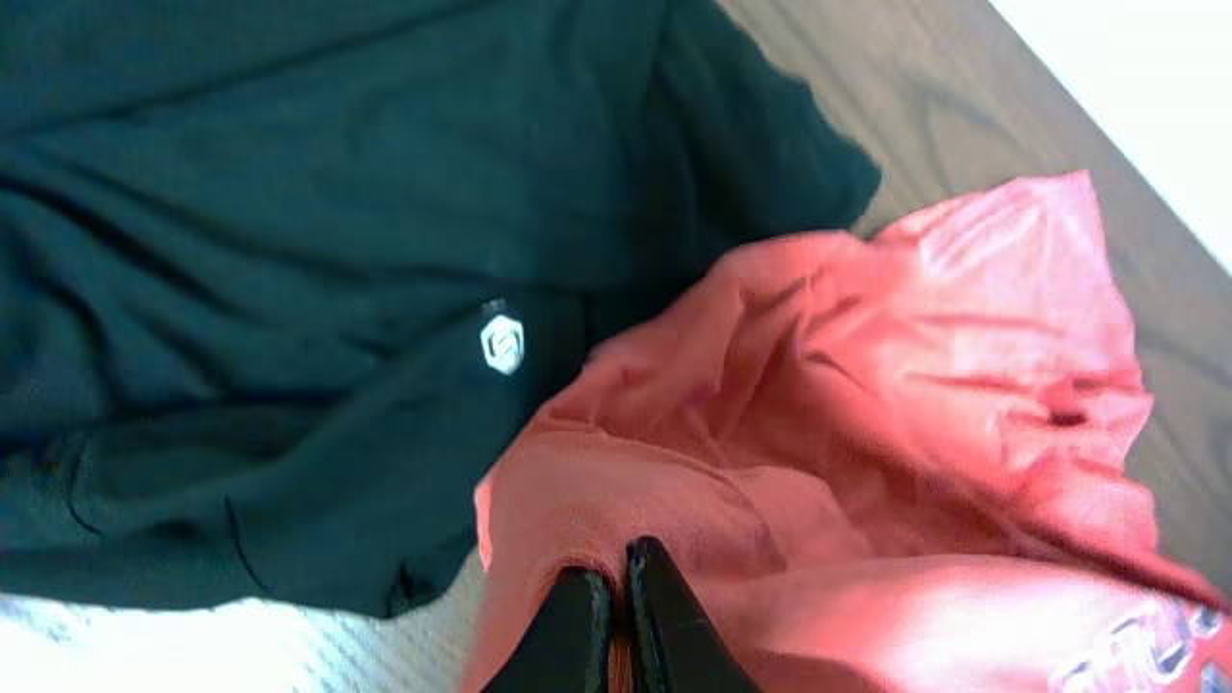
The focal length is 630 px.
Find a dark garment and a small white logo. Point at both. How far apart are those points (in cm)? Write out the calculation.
Dark garment: pixel (318, 179), depth ~ 24.6 cm
Small white logo: pixel (503, 337), depth ~ 23.4 cm
Offset across the image ~ 9.8 cm
Depth offset = 24.6 - 23.4 = 1.2 cm
Distance = sqrt(offset across the image**2 + depth offset**2) = sqrt(9.8**2 + 1.2**2) = 9.9 cm
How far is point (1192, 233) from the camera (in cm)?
41.1
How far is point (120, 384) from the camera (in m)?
0.215
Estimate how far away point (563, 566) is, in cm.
8.1
